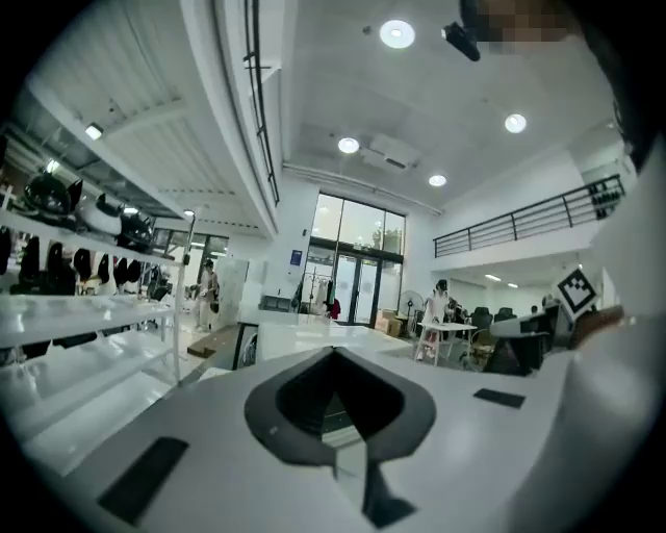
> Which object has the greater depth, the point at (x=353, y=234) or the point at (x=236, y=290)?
the point at (x=353, y=234)
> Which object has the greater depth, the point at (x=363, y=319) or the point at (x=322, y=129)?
the point at (x=363, y=319)
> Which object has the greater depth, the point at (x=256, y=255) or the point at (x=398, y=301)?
the point at (x=398, y=301)
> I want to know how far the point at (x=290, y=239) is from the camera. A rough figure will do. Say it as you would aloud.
four hundred sixty-seven centimetres
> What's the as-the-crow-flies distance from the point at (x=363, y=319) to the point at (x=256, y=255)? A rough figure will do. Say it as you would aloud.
three hundred ninety-three centimetres
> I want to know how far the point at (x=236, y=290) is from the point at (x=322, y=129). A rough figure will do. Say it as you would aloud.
five hundred seven centimetres
